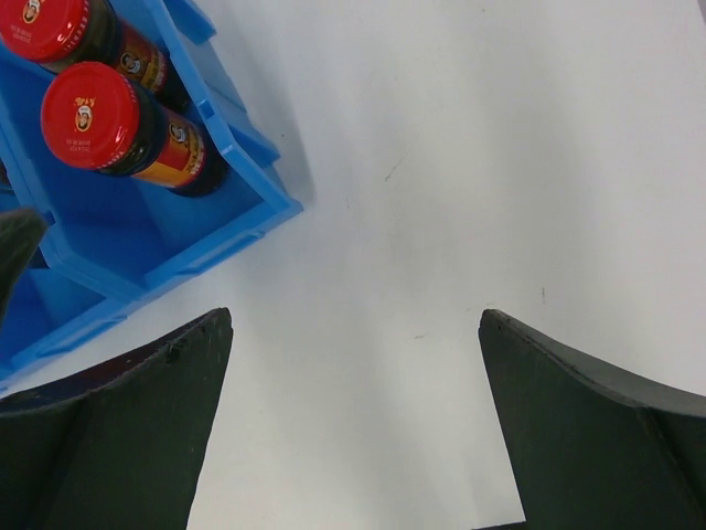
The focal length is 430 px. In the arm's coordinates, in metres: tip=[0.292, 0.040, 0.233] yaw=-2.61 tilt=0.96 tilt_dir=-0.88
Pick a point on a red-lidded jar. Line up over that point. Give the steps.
Red-lidded jar: pixel (104, 126)
Spot straight below the gripper: (416, 301)
Gap right in the picture ≈ -0.172 m
Gap up in the picture ≈ 0.108 m
Picture right, in the arm's axes = (cos(yaw), sin(yaw)) = (cos(-2.61), sin(-2.61)) = (-0.862, -0.507)
Picture up, in the arm's axes = (-sin(yaw), cos(yaw)) = (0.507, -0.862)
Move = gap right × picture right + gap up × picture up = -0.172 × (-0.862, -0.507) + 0.108 × (0.507, -0.862) = (0.203, -0.006) m
Goal = tip + move = (0.292, 0.040) + (0.203, -0.006) = (0.495, 0.034) m
Length of the move = √(0.203² + (-0.006)²) = 0.203 m
Lined up to begin with (within 0.02 m)? 0.203 ≥ 0.02, so no
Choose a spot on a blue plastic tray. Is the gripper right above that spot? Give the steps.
Blue plastic tray: pixel (124, 240)
Spot straight below the gripper: (416, 301)
Gap right in the picture ≈ -0.230 m
Gap up in the picture ≈ 0.051 m
Picture right, in the arm's axes = (cos(yaw), sin(yaw)) = (cos(-2.61), sin(-2.61)) = (-0.862, -0.507)
Picture up, in the arm's axes = (-sin(yaw), cos(yaw)) = (0.507, -0.862)
Move = gap right × picture right + gap up × picture up = -0.230 × (-0.862, -0.507) + 0.051 × (0.507, -0.862) = (0.224, 0.073) m
Goal = tip + move = (0.292, 0.040) + (0.224, 0.073) = (0.516, 0.113) m
Length of the move = √(0.224² + 0.073²) = 0.236 m
Lined up (within 0.02 m)? 0.236 ≥ 0.02, so no
